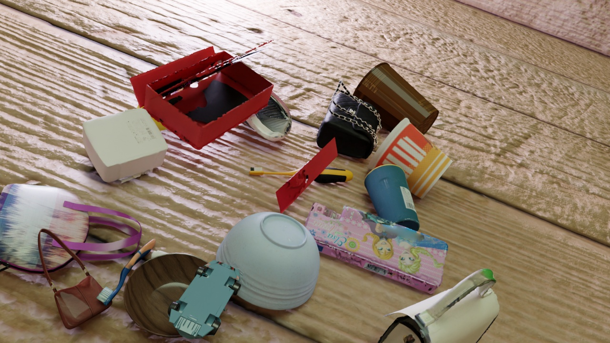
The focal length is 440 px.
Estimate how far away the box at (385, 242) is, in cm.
69.1
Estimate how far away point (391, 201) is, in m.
0.736
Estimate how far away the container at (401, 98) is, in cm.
102.3
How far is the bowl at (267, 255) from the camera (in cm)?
60.5
